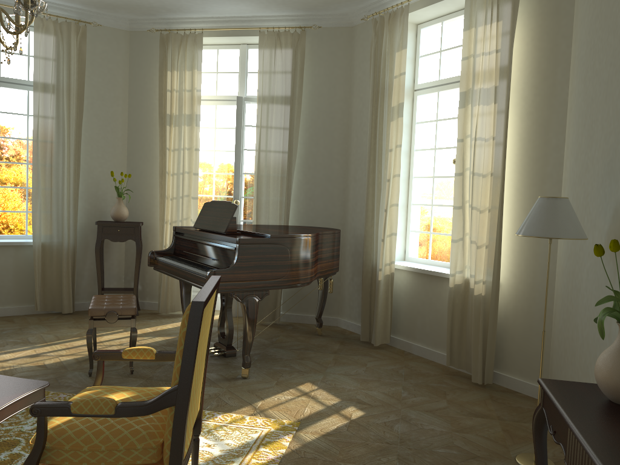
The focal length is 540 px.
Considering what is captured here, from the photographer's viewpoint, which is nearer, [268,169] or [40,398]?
[40,398]

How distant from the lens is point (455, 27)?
5329 mm

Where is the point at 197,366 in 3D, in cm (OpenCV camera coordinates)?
(-47, 56, 224)

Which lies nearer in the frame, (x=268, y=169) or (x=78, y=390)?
(x=78, y=390)

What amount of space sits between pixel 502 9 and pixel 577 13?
1.93ft

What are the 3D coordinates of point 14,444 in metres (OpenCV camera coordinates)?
(-1.70, 1.21, 3.08)

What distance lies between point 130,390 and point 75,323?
3.96 metres

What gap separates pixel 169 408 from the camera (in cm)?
204

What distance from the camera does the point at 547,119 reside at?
4162 mm

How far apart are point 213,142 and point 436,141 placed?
2.90 metres

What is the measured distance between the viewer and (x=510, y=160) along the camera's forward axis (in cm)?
443

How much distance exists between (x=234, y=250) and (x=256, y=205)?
77.5 inches

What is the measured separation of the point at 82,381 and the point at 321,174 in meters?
3.42

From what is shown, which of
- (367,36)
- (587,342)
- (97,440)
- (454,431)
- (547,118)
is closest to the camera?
(97,440)

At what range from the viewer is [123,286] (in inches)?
272

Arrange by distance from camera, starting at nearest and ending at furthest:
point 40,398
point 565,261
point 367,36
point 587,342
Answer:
point 40,398 < point 587,342 < point 565,261 < point 367,36

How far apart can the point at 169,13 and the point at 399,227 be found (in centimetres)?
368

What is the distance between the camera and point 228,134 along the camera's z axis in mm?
6861

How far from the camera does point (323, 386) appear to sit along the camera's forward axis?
4275 mm

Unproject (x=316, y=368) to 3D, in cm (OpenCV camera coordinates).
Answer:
(6, 120, 473)

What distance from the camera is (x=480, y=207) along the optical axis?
4.42 meters

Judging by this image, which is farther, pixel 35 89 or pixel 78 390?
pixel 35 89

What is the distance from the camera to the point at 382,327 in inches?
213
